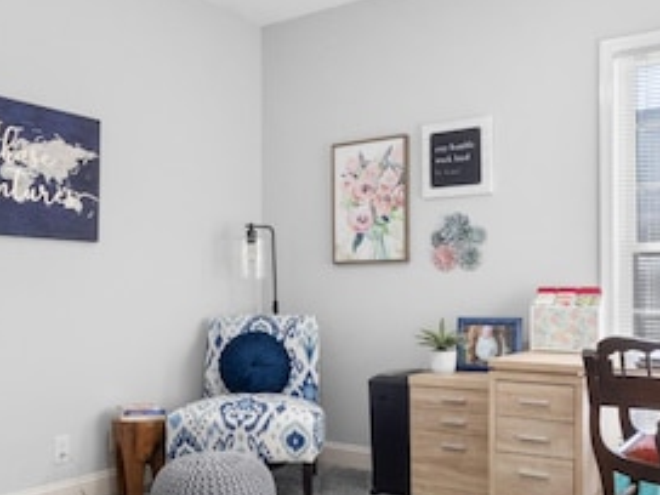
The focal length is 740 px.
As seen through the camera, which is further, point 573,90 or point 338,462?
point 338,462

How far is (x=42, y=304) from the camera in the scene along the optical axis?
11.3ft

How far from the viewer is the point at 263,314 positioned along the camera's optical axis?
4520 mm

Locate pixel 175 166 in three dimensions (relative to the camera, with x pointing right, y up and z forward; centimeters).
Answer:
(-86, 45, 418)

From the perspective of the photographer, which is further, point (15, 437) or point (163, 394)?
point (163, 394)

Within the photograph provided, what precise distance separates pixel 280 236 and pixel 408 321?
1030mm

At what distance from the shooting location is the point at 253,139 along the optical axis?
4.73 metres

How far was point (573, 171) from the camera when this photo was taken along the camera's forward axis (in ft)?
11.9

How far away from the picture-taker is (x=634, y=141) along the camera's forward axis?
3556mm

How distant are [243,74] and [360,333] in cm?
177

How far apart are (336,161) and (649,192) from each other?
175 cm

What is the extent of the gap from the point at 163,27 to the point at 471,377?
8.19 ft

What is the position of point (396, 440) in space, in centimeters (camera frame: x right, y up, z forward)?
(34, -97, 368)

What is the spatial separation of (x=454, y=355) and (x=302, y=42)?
218cm

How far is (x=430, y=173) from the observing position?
4.08 m

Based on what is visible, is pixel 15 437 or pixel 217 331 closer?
pixel 15 437

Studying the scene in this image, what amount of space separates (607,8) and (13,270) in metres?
3.02

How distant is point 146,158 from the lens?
401cm

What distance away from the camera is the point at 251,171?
469 cm

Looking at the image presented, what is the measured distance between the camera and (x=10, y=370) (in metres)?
3.31

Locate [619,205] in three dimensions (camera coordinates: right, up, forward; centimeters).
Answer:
(139, 20, 356)
